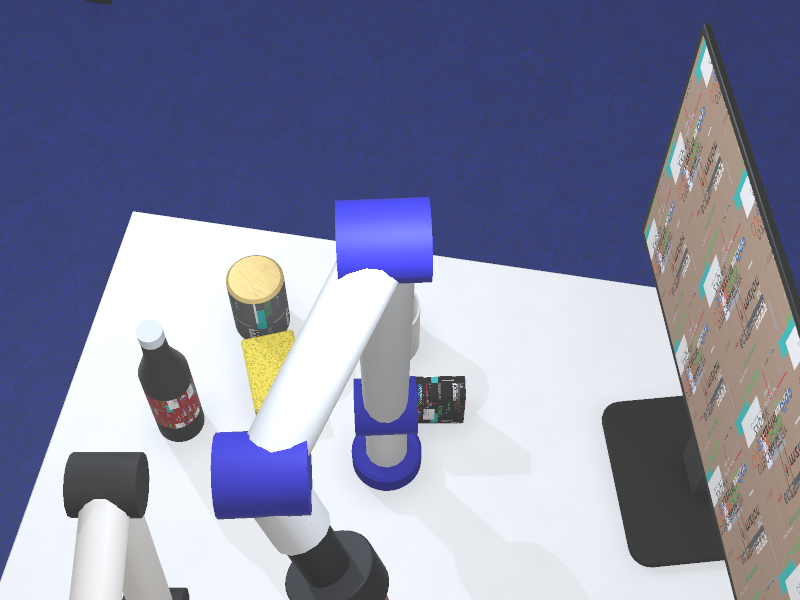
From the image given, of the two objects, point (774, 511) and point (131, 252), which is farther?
point (131, 252)

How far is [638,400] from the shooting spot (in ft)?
5.09

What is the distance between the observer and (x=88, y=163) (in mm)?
2796

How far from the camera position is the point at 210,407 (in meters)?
1.56

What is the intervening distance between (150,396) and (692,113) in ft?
2.31

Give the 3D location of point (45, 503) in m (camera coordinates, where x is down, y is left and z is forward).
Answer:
(0.252, 0.439, 1.490)

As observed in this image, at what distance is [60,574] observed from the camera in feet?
4.73

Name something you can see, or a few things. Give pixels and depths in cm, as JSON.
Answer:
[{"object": "box", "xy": [441, 399], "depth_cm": 148.8}, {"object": "can", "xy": [258, 296], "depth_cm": 151.8}]

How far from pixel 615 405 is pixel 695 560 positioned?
0.721ft

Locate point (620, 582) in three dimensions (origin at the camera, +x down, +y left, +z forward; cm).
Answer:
(33.7, -26.3, 143.7)

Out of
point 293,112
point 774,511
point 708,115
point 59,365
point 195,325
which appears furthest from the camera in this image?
point 293,112

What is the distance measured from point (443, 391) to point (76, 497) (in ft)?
1.89

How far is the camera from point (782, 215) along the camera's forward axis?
2716mm

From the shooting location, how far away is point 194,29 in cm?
301.7

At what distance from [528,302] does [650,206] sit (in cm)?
22.1

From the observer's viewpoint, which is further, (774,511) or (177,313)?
(177,313)

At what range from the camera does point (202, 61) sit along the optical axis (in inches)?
116.56

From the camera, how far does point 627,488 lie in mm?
1489
